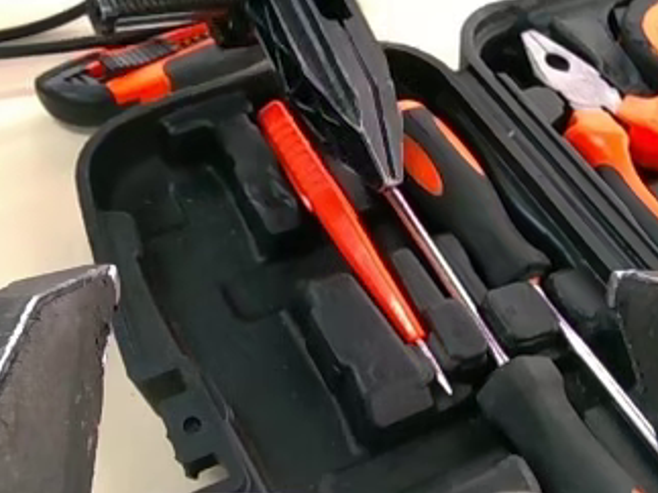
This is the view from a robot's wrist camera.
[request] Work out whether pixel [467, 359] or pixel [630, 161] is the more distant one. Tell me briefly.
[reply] Looks like pixel [630, 161].
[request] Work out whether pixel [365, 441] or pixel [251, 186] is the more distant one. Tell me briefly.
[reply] Looks like pixel [251, 186].
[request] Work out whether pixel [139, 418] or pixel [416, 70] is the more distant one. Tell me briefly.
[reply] Looks like pixel [416, 70].
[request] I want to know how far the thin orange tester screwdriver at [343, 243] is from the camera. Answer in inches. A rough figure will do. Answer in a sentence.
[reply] I'd say 10 inches.
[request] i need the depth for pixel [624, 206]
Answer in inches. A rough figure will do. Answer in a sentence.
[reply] The depth is 10 inches.
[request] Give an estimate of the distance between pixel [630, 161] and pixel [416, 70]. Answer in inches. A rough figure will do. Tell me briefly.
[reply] approx 3 inches
